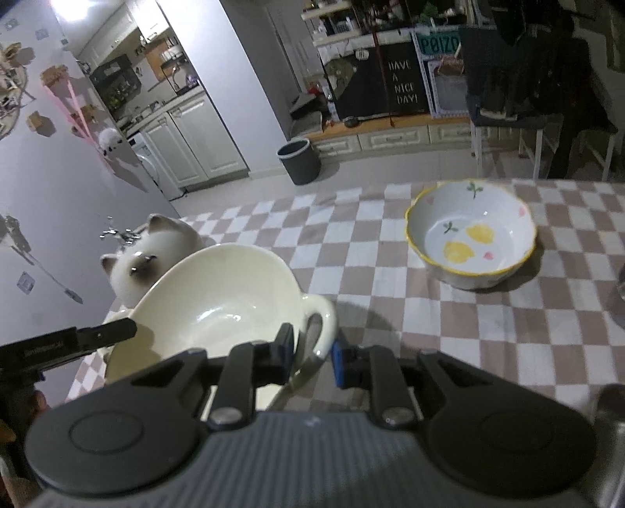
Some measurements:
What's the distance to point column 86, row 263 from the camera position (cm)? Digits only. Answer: 79.1
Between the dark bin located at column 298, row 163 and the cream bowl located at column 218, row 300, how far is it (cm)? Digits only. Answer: 179.2
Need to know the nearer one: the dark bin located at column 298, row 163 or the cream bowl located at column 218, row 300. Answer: cream bowl
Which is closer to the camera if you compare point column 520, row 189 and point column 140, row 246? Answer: point column 520, row 189
